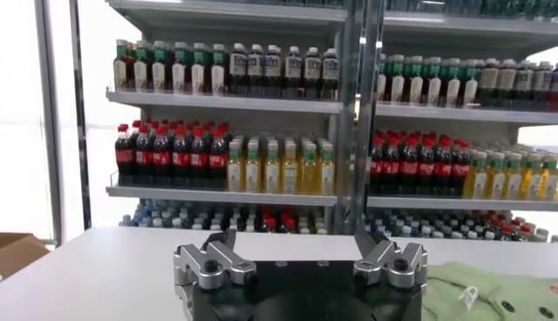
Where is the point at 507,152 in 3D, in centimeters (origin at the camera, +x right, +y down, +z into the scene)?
(96.3, -5.5, 119.9)

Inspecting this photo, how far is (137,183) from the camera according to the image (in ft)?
3.675

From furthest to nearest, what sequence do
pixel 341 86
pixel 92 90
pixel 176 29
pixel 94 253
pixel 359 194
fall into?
1. pixel 92 90
2. pixel 176 29
3. pixel 341 86
4. pixel 359 194
5. pixel 94 253

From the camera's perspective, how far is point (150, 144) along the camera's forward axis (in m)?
1.099

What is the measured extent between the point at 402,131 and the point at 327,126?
0.358m

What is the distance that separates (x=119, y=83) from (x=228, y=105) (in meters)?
0.423

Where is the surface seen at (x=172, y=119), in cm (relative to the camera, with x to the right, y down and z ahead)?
(-52.3, -22.5, 140.5)

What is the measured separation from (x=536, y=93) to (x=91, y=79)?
218.8cm

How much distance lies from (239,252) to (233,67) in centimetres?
78.3

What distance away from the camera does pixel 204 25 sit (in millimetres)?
1252

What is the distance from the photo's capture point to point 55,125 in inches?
66.99

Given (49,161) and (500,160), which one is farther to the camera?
(49,161)

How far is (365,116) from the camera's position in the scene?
0.974 m

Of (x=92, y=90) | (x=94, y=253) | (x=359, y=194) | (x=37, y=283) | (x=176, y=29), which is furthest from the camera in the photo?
(x=92, y=90)

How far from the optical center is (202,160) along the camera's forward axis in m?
1.107

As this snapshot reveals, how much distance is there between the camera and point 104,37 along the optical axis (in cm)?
161.6

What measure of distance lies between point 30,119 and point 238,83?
1.483 meters

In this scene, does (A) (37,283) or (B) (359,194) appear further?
(B) (359,194)

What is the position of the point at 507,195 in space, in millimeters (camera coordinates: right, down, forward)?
(940, 125, 1170)

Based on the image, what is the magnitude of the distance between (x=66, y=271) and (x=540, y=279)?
70.1 cm

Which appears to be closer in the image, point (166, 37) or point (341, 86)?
point (341, 86)

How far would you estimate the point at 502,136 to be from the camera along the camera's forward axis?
1.495 m

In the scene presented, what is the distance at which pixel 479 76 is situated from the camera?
1134 millimetres
